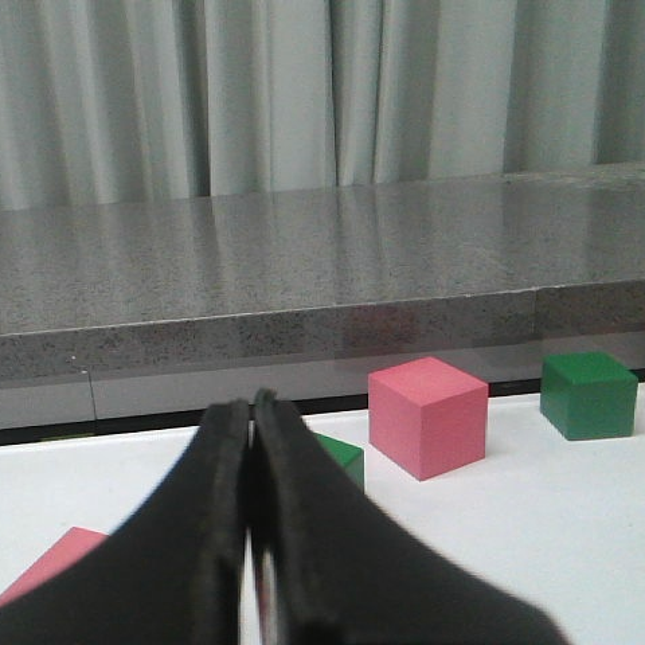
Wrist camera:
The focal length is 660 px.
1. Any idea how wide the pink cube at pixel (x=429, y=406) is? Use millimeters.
~82 millimeters.
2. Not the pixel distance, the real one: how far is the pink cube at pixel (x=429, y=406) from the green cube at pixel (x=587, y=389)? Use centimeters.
~13.0 centimeters.
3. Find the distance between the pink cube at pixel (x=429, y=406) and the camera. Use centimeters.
~44.7 centimeters.
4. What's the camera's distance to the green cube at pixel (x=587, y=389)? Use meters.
~0.484 meters.
